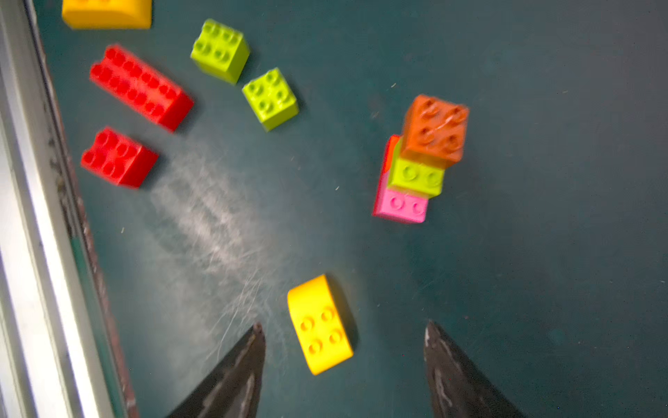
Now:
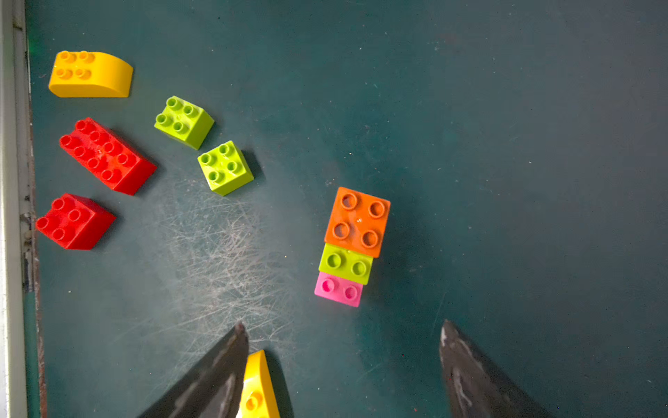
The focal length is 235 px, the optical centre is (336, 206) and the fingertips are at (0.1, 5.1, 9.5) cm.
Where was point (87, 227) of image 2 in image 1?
[135, 162]
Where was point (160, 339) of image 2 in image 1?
[222, 271]
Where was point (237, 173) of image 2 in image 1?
[285, 104]
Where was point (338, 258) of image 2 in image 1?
[413, 170]
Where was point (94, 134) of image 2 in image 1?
[128, 64]
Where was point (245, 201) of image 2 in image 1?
[290, 137]
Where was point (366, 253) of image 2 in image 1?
[447, 158]
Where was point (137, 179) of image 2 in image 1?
[178, 113]
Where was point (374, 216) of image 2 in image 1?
[456, 120]
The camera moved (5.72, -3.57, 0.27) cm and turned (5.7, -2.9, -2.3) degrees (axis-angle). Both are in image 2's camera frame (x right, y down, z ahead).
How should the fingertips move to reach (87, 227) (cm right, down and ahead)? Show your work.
In image 1: (135, 162)
Lens distortion: small
Corrected for the turn = (135, 162) rotated by (-5.7, 2.9, 2.3) degrees = (159, 180)
Disparity in x = 159 − 87 = 72 px
Pixels from centre = 159 − 336 = -177 px
Depth = (focal length × move right − pixels from centre × move ahead) / disparity = (235 × 5.72 − (-177) × 0.27) / 72 = (1344.2 − (-47.79)) / 72 = 1391.99 / 72 = 19.3 cm
Right of the camera ≈ -20.6 cm
Down from the camera ≈ 1.6 cm
Offset = (right, down, depth) − fingertips = (-20.6, 1.6, 19.3) − (0.1, 5.1, 9.5) = (-20.7, -3.5, 9.8) cm
Between the fingers? no
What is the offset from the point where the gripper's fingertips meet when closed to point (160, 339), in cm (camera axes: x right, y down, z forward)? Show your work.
In image 1: (222, 271)
Lens distortion: small
Corrected for the turn = (222, 271) rotated by (-5.7, 2.9, 2.3) degrees = (230, 291)
Disparity in x = 230 − 160 = 70 px
Pixels from centre = 230 − 336 = -106 px
Depth = (focal length × move right − pixels from centre × move ahead) / disparity = (235 × 5.72 − (-106) × 0.27) / 70 = (1344.2 − (-28.62)) / 70 = 1372.82 / 70 = 19.6 cm
Right of the camera ≈ -14.8 cm
Down from the camera ≈ 10.4 cm
Offset = (right, down, depth) − fingertips = (-14.8, 10.4, 19.6) − (0.1, 5.1, 9.5) = (-14.9, 5.3, 10.1) cm
Between the fingers? no
